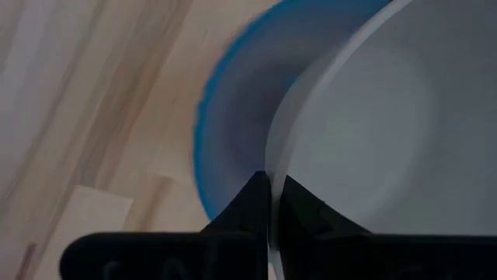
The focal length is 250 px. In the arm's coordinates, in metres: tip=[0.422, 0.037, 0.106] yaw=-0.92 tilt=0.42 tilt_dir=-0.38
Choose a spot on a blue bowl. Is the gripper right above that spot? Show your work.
Blue bowl: pixel (304, 27)
Spot straight below the gripper: (216, 149)
Error right in the image ≈ 0.072 m
Error up in the image ≈ 0.100 m
Image right, in the arm's axes = (cos(yaw), sin(yaw)) = (cos(-0.92), sin(-0.92)) = (0.606, -0.796)
Image up, in the arm's axes = (-sin(yaw), cos(yaw)) = (0.796, 0.606)
Move = error right × image right + error up × image up = 0.072 × (0.606, -0.796) + 0.100 × (0.796, 0.606) = (0.123, 0.003) m
Target = tip + move = (0.422, 0.037) + (0.123, 0.003) = (0.545, 0.040) m
Distance to move = √(0.123² + 0.003²) = 0.123 m
Lined up (within 0.02 m)? 0.123 ≥ 0.02, so no
